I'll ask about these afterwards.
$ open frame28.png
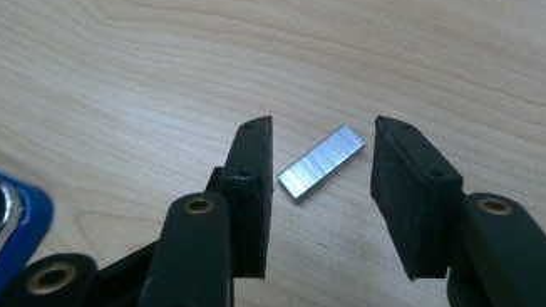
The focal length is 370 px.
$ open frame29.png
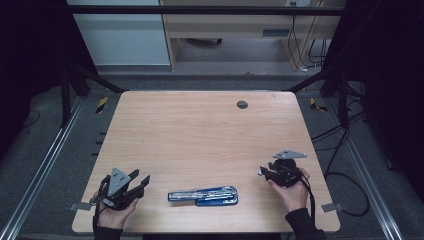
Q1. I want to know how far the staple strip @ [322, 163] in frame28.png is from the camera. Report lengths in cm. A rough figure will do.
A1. 14 cm

